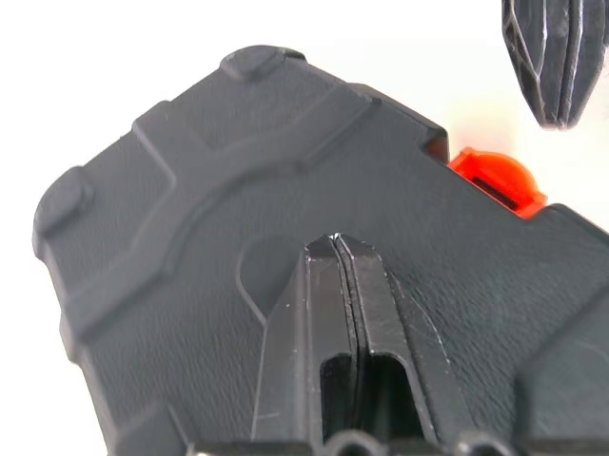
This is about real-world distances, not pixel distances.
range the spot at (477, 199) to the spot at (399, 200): 21 mm
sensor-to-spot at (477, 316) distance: 90 mm
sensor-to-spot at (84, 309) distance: 122 mm
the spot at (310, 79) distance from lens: 147 mm
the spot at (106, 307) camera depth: 119 mm
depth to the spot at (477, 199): 103 mm
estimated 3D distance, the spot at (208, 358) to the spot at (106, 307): 42 mm
